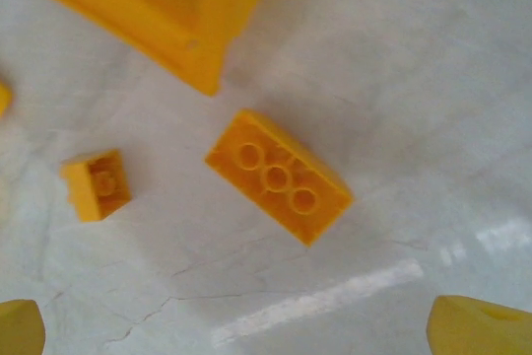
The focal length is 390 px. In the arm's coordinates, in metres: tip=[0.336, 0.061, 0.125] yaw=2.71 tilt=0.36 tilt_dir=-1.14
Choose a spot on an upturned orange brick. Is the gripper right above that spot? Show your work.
Upturned orange brick: pixel (279, 176)
Going straight down, the gripper lands at: (287, 204)
Offset right in the image ~ -0.004 m
Offset up in the image ~ 0.014 m
Image right, in the arm's axes = (cos(yaw), sin(yaw)) = (cos(2.71), sin(2.71)) = (-0.908, 0.418)
Image up, in the arm's axes = (-sin(yaw), cos(yaw)) = (-0.418, -0.908)
Move = offset right * image right + offset up * image up = -0.004 * (-0.908, 0.418) + 0.014 * (-0.418, -0.908) = (-0.002, -0.014) m
Goal = tip + move = (0.336, 0.061) + (-0.002, -0.014) = (0.334, 0.047) m
Distance to move = sqrt((-0.002)**2 + (-0.014)**2) = 0.014 m
Lined up (within 0.02 m)? 0.014 < 0.02, so yes
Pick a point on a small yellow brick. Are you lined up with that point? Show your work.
Small yellow brick: pixel (97, 185)
Going straight down, the gripper lands at: (287, 204)
Offset right in the image ~ -0.099 m
Offset up in the image ~ 0.004 m
Image right, in the arm's axes = (cos(yaw), sin(yaw)) = (cos(2.71), sin(2.71)) = (-0.908, 0.418)
Image up, in the arm's axes = (-sin(yaw), cos(yaw)) = (-0.418, -0.908)
Move = offset right * image right + offset up * image up = -0.099 * (-0.908, 0.418) + 0.004 * (-0.418, -0.908) = (0.088, -0.045) m
Goal = tip + move = (0.336, 0.061) + (0.088, -0.045) = (0.424, 0.016) m
Distance to move = sqrt(0.088**2 + (-0.045)**2) = 0.099 m
Lined up (within 0.02 m)? 0.099 >= 0.02, so no
